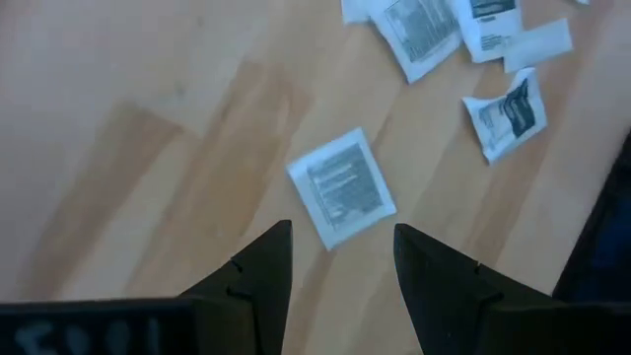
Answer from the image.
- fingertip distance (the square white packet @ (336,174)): 0.080 m
